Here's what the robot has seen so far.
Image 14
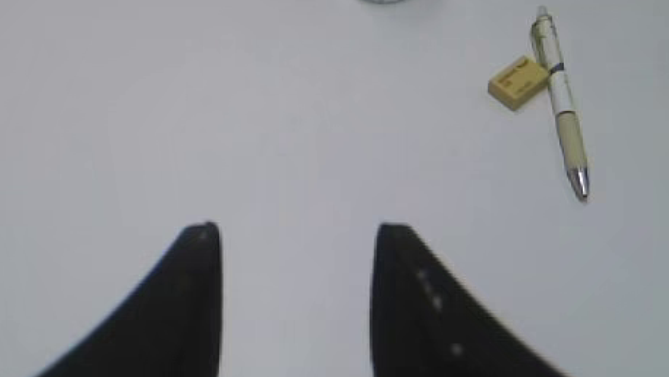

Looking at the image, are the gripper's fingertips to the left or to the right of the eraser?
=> left
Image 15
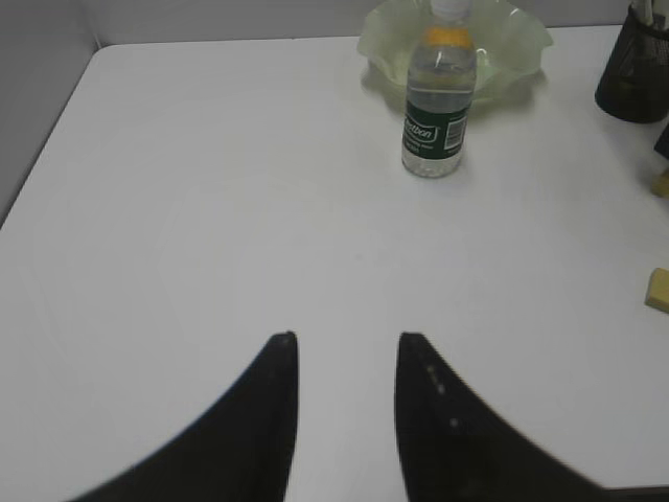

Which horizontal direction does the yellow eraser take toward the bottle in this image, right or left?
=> left
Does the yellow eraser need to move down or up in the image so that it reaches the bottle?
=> up
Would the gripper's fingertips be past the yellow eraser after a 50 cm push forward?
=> yes
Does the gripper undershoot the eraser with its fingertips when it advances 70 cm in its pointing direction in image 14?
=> no
